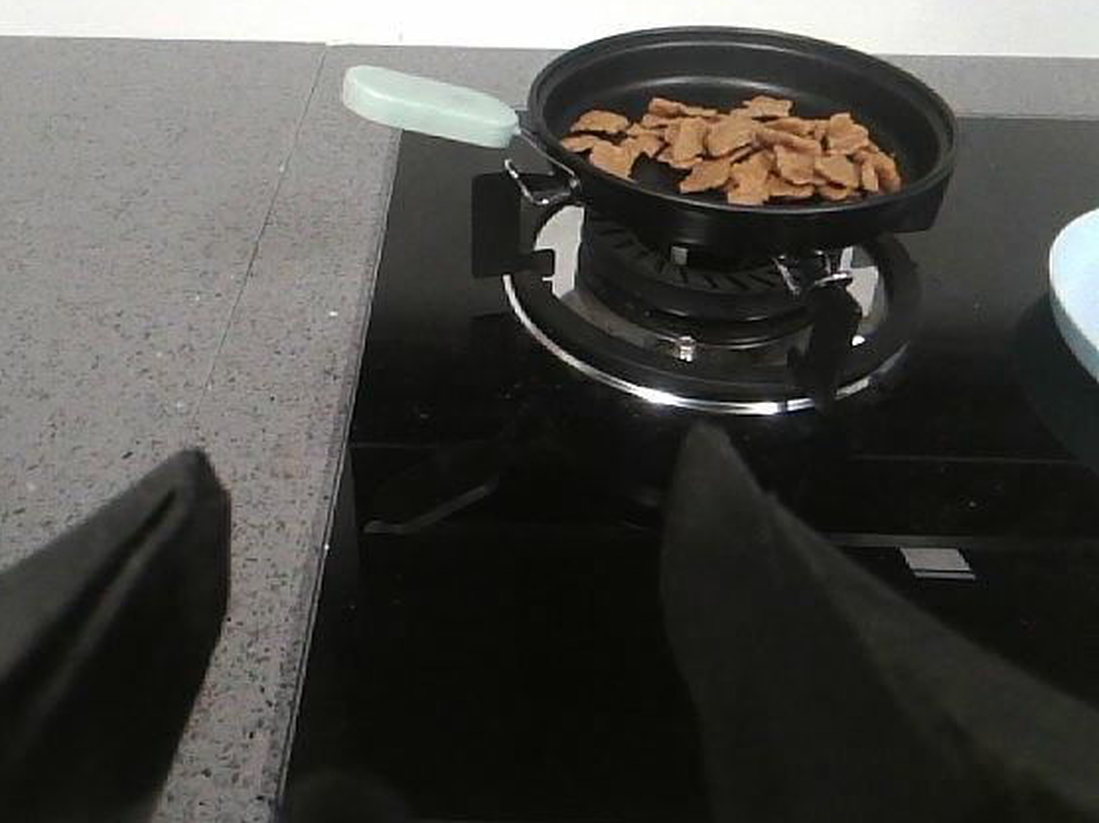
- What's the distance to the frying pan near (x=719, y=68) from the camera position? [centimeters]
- 45.5 centimeters.
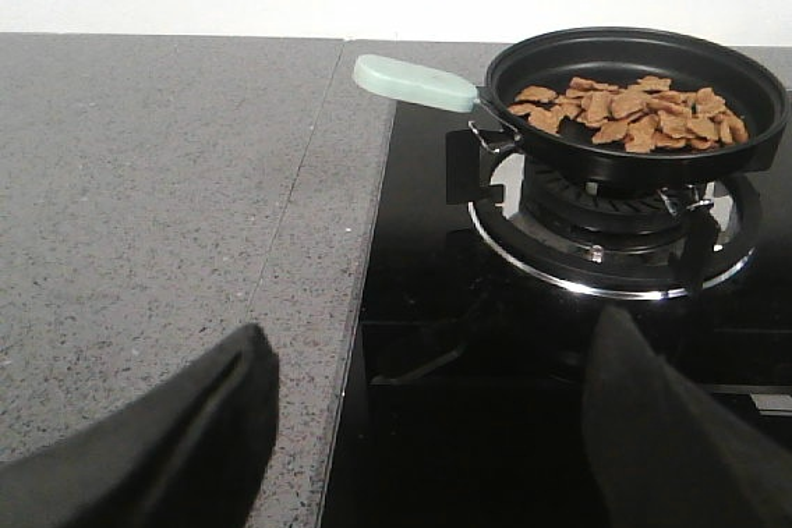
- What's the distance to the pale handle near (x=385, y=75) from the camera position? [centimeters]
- 32.7 centimeters.
